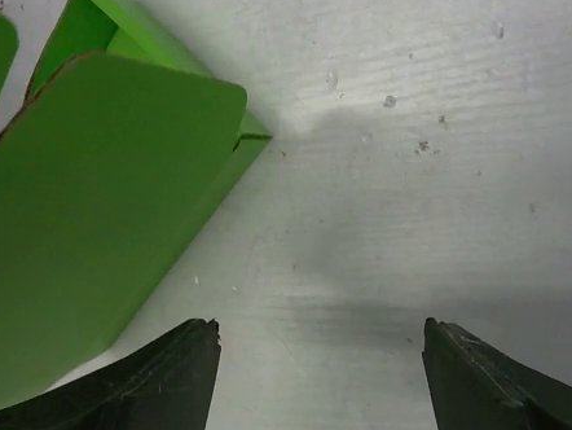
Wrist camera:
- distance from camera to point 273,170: 7.3 inches
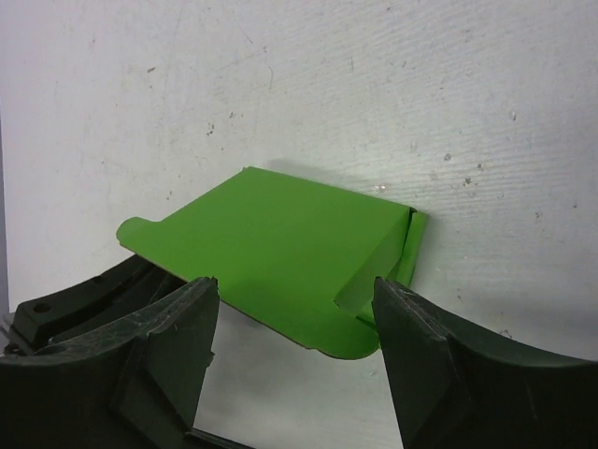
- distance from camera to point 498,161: 7.7 inches
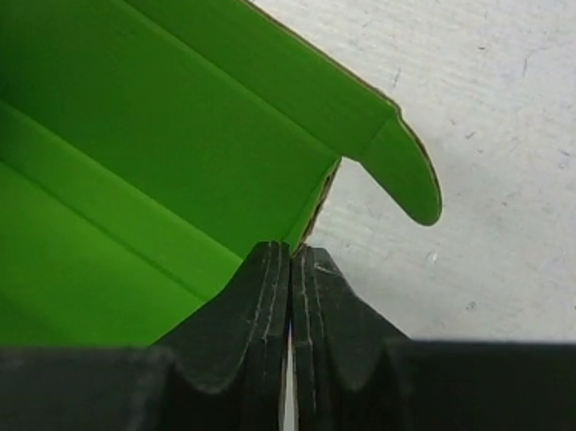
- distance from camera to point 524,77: 9.3 inches
